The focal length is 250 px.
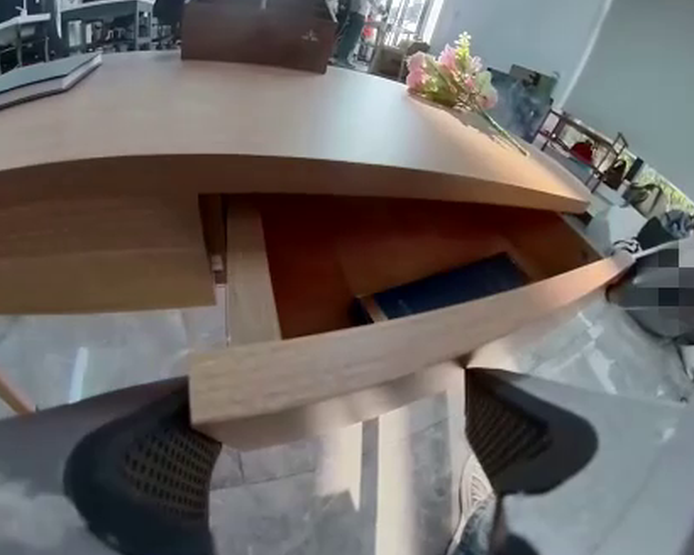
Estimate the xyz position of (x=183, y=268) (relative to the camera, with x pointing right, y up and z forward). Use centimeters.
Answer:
(-9.9, 0.4, 13.9)

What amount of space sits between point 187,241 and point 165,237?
0.47 inches

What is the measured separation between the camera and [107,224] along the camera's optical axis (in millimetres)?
97

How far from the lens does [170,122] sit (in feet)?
0.26

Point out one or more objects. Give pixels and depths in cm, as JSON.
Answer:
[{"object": "brown box", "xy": [258, 26], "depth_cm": 20.6}]

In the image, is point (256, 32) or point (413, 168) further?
point (256, 32)

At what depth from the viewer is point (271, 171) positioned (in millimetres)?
81

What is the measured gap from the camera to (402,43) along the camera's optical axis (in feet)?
9.02

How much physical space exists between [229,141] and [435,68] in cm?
43.0

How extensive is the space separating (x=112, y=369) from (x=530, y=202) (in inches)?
24.52

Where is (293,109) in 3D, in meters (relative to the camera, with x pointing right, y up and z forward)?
(-0.030, 0.093, 0.122)

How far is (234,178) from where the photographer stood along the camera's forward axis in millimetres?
78

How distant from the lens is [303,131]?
0.331ft

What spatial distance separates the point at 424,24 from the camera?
2.83 metres

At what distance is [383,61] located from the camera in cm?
266.9

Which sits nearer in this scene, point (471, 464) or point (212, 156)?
point (212, 156)

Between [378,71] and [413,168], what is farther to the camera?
[378,71]
